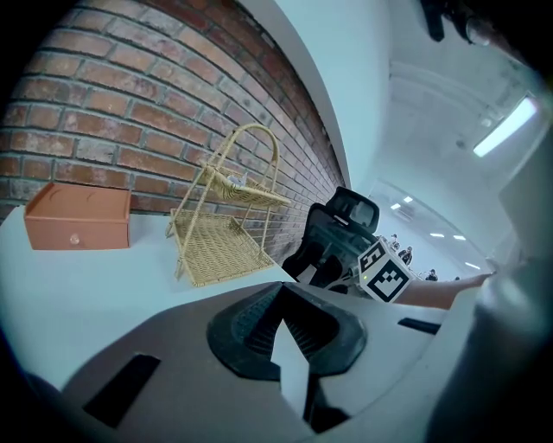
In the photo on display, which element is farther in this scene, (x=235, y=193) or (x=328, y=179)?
(x=328, y=179)

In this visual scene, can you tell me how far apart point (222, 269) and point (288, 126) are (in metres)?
0.621

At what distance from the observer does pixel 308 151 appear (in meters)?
0.734

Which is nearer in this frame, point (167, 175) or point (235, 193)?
point (235, 193)

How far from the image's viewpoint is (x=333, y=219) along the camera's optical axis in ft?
2.398

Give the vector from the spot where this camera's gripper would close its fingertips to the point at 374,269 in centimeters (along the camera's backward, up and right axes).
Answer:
(-4.6, -1.9, 13.0)

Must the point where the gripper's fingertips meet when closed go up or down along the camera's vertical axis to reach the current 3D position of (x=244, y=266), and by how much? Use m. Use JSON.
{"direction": "down", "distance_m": 0.069}

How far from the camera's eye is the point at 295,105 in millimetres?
473

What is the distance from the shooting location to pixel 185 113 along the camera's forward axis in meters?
0.246

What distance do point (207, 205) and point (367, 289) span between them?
52.7cm

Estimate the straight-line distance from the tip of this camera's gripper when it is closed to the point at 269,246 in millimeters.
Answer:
937

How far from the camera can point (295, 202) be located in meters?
0.962

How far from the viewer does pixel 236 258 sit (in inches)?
13.37

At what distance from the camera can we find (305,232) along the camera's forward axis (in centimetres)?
93.2

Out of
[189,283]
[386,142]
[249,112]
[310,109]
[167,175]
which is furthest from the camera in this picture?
[386,142]

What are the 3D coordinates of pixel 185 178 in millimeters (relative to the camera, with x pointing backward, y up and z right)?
(-348, 128, -292)

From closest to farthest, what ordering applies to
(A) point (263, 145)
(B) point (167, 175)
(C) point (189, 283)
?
1. (C) point (189, 283)
2. (B) point (167, 175)
3. (A) point (263, 145)

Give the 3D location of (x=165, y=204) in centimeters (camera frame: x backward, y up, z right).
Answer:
(-33.6, 4.7, -35.9)

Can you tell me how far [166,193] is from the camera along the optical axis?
0.324m

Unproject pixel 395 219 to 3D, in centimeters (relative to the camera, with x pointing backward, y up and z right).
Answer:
(-327.5, 0.0, 366.0)

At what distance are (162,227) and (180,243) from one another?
0.143 m

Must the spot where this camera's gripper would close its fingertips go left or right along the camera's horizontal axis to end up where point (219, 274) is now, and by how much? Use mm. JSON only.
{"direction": "left", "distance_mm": 138}

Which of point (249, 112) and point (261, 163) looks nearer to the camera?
point (249, 112)

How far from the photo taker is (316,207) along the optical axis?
0.848m

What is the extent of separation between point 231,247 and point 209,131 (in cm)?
36.0

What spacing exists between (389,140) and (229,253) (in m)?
3.310

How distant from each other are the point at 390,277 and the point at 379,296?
3.2 centimetres
